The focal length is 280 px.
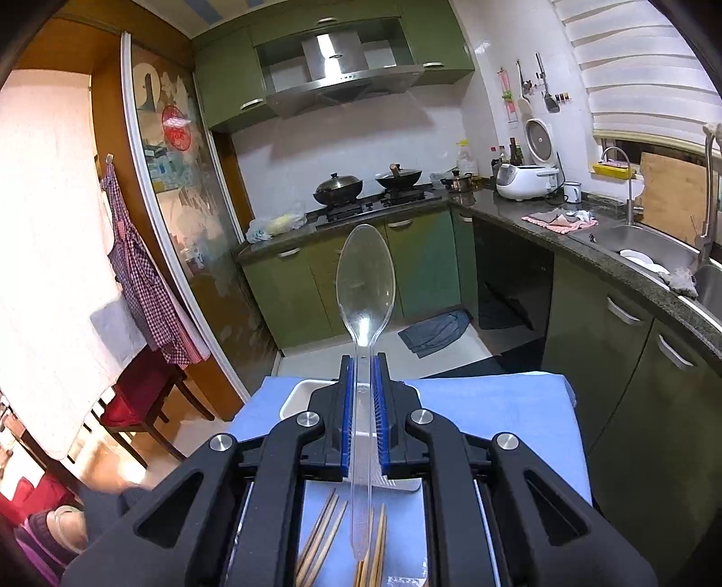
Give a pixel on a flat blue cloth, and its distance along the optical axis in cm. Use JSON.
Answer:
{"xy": [496, 420], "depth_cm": 36.0}

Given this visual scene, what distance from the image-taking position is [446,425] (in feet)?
0.243

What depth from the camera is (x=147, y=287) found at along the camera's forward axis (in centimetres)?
95.1

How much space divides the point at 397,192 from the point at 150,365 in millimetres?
1775

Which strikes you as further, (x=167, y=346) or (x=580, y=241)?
(x=167, y=346)

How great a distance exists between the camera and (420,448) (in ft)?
0.233

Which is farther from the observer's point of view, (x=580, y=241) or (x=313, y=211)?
(x=313, y=211)

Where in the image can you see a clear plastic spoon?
(364, 289)

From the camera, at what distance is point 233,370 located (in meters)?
1.228

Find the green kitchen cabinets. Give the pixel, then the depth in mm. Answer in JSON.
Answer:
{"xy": [288, 289], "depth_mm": 1675}

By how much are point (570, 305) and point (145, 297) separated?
158.5 centimetres

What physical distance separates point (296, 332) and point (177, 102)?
1.668 m

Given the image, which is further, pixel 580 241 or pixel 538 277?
pixel 538 277

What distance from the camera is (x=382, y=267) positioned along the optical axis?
136 mm

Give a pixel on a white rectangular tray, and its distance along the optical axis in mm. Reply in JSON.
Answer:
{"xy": [295, 400], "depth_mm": 304}

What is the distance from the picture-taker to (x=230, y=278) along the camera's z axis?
4.849ft

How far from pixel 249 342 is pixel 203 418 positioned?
2.173 feet

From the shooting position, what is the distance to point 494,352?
142.0 centimetres

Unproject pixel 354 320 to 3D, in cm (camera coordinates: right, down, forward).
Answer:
(-0.2, 1.1, 13.2)

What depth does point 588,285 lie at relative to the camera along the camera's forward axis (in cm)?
56.3

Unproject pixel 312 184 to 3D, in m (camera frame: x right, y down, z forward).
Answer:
(-0.344, -0.837, 1.922)
